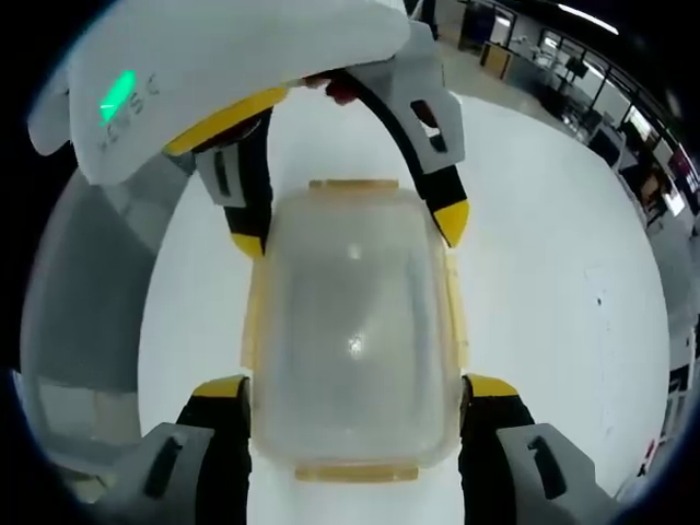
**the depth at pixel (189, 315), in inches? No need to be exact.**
around 7 inches

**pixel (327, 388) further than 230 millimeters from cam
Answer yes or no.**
no

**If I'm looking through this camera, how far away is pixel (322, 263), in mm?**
around 154 millimeters

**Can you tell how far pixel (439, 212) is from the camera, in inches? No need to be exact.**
around 4 inches

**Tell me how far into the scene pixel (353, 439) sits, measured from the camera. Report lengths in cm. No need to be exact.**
around 11 centimeters

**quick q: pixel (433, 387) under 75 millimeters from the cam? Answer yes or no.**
no

